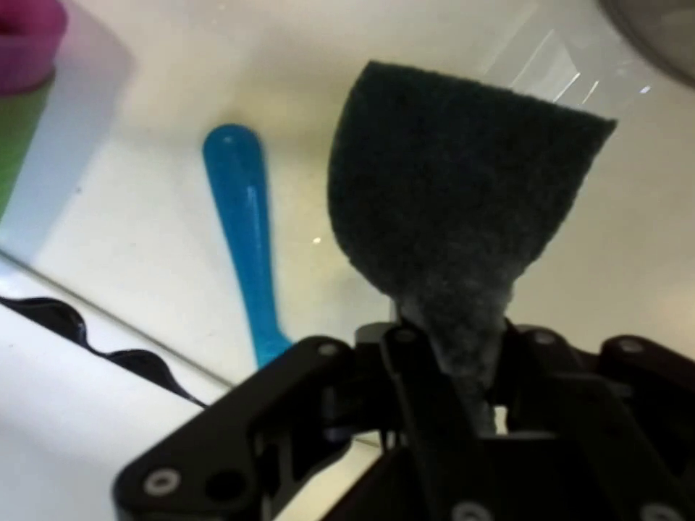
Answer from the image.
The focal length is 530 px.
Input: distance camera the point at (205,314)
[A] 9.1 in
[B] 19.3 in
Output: [A]
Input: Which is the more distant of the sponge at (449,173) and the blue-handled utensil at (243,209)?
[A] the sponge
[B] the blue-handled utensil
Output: [B]
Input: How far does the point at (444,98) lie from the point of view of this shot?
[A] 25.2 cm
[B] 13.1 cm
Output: [B]
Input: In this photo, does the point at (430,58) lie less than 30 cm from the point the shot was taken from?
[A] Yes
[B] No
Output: [A]
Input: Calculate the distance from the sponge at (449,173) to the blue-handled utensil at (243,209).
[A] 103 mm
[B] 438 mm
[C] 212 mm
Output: [A]
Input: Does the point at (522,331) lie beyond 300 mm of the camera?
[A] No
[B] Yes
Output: [A]
